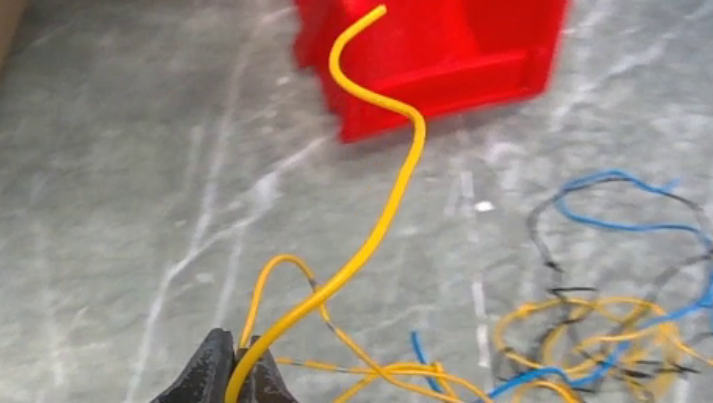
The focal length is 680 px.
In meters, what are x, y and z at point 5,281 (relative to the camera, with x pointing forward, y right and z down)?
(0.287, -0.159, 0.036)

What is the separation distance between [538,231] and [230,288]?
0.575 ft

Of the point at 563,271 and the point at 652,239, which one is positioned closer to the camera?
the point at 563,271

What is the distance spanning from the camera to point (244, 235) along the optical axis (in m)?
0.331

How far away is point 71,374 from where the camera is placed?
0.937 ft

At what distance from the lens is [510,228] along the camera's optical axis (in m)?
0.383

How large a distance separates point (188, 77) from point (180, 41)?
20 mm

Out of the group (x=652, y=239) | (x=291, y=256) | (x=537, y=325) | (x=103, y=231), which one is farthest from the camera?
(x=652, y=239)

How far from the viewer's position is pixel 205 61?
0.351 m

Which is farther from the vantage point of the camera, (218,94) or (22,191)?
(218,94)

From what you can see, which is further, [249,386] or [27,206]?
[27,206]

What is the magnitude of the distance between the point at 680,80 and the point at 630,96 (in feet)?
0.132

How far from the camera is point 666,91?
44.8 centimetres

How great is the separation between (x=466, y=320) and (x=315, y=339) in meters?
0.083

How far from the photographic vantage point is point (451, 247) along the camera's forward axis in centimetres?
36.8

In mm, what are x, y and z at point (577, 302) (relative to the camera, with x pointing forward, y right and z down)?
(384, 120, 56)

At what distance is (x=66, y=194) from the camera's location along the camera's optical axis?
30.8 centimetres

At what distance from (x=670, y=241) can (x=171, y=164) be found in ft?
0.948

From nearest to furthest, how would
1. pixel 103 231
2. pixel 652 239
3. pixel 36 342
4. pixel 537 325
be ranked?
pixel 36 342, pixel 103 231, pixel 537 325, pixel 652 239

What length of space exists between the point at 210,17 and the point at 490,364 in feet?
0.766

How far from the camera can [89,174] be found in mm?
314

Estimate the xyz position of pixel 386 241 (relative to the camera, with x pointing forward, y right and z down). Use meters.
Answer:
(0.356, 0.015, 0.021)

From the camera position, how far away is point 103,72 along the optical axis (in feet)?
1.086
